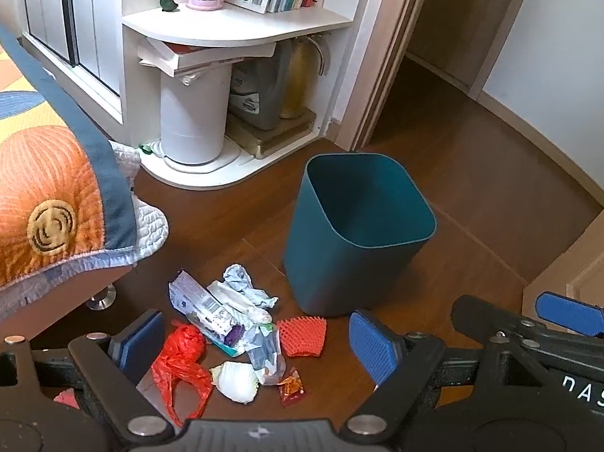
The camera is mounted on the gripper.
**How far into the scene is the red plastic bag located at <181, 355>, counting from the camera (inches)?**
Roughly 27.4 inches from the viewpoint.

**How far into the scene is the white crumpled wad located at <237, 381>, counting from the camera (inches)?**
Roughly 27.0 inches from the viewpoint.

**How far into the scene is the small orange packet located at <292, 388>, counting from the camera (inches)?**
Roughly 27.6 inches from the viewpoint.

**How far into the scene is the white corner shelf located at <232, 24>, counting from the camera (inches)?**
Roughly 32.1 inches from the viewpoint.

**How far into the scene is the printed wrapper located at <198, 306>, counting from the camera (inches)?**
Roughly 30.3 inches from the viewpoint.

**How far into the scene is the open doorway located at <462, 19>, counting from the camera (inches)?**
Roughly 71.2 inches from the viewpoint.

